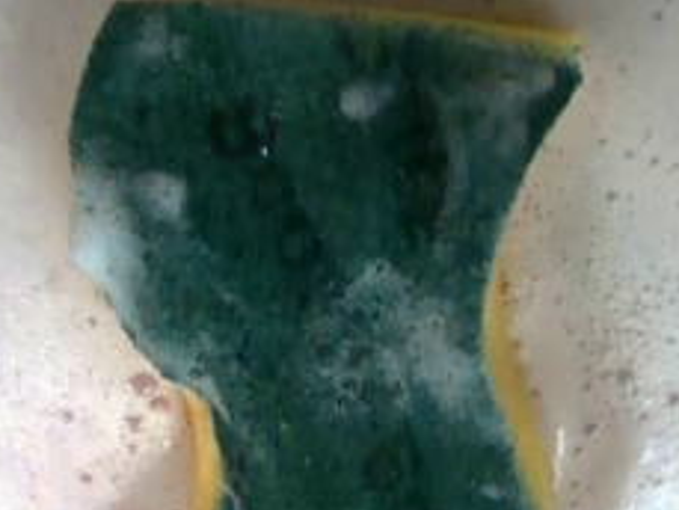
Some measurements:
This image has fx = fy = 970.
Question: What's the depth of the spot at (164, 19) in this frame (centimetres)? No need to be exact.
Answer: 13 cm

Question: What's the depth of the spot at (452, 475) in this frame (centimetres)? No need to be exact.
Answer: 15 cm

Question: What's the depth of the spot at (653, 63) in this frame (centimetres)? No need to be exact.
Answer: 15 cm

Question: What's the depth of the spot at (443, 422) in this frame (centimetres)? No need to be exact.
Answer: 15 cm

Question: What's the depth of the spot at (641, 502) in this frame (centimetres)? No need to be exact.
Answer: 17 cm

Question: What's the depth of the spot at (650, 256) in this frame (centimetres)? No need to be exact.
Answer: 16 cm

